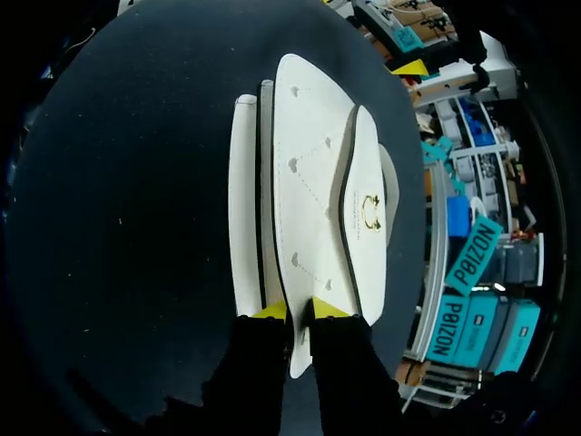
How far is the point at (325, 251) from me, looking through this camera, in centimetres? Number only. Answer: 12.0
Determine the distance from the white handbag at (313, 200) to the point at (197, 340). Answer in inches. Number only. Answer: 5.1
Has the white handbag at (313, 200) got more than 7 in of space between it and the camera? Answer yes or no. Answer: No.
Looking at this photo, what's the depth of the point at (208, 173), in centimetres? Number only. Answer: 12.1
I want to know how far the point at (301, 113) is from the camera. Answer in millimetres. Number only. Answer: 104
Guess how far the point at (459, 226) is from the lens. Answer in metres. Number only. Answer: 0.652
